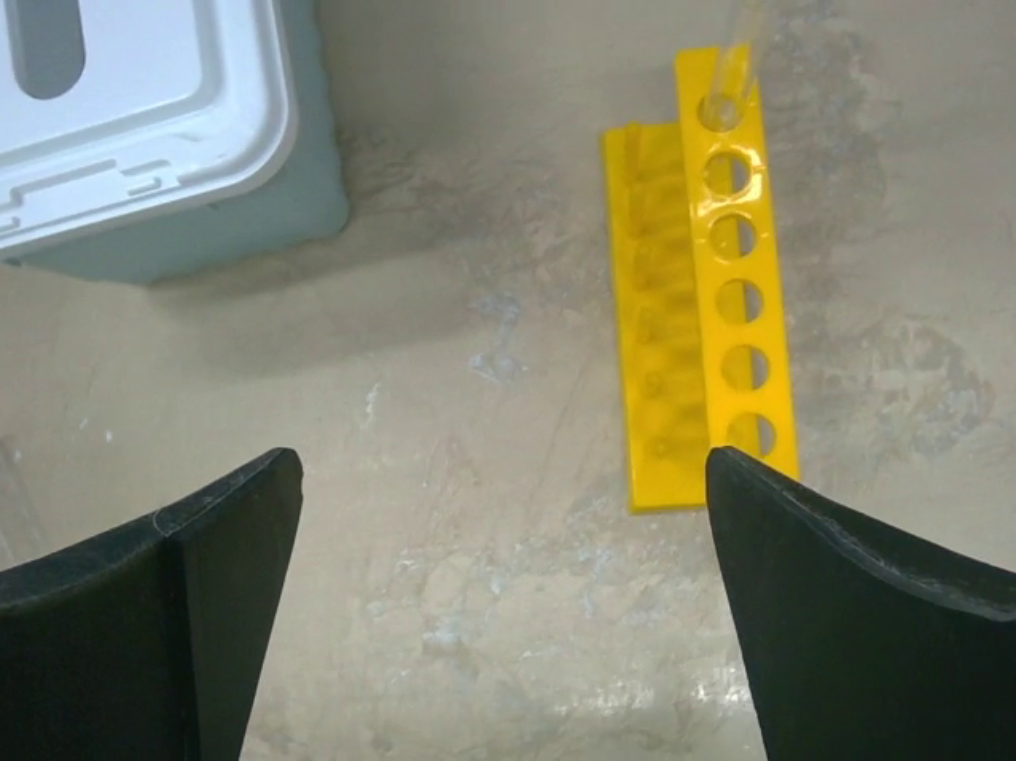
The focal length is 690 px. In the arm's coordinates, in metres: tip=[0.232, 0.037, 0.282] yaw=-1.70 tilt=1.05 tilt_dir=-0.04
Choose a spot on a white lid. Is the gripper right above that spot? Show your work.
White lid: at (7, 171)
Spot straight below the gripper: (579, 483)
Offset right in the picture: about -0.255 m
Offset up in the picture: about 0.143 m
Picture right, in the arm's axes = (cos(yaw), sin(yaw)) = (cos(-1.70), sin(-1.70)) = (-0.129, -0.992)
Picture up, in the arm's axes = (-sin(yaw), cos(yaw)) = (0.992, -0.129)
Move = offset right * picture right + offset up * picture up = -0.255 * (-0.129, -0.992) + 0.143 * (0.992, -0.129) = (0.175, 0.235) m
Target = tip + move = (0.232, 0.037) + (0.175, 0.235) = (0.407, 0.272) m
Distance to move = sqrt(0.175^2 + 0.235^2) = 0.293 m
Lined up (within 0.02 m)? 0.293 >= 0.02, so no
